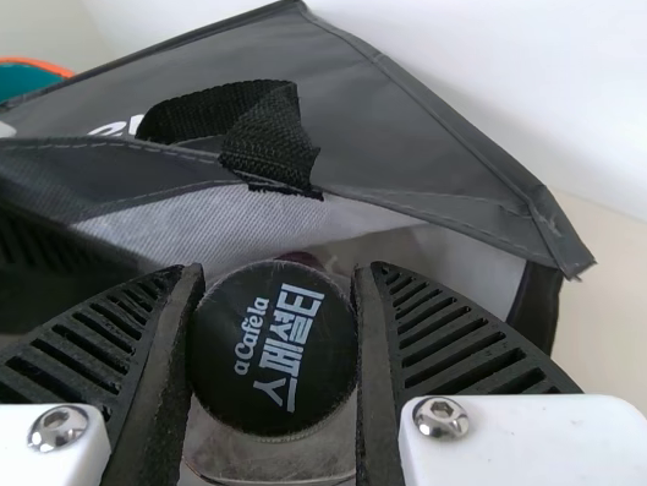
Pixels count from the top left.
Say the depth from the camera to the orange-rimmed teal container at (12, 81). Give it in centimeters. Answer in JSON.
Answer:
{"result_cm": 64.9}
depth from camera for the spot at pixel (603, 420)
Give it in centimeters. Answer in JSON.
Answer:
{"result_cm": 6.3}
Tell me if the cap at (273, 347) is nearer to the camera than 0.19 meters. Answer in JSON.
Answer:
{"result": true}
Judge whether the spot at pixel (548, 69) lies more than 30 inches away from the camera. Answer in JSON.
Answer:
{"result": false}
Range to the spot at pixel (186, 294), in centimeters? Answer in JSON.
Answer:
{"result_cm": 10.4}
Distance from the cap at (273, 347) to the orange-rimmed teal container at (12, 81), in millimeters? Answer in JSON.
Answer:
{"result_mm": 735}
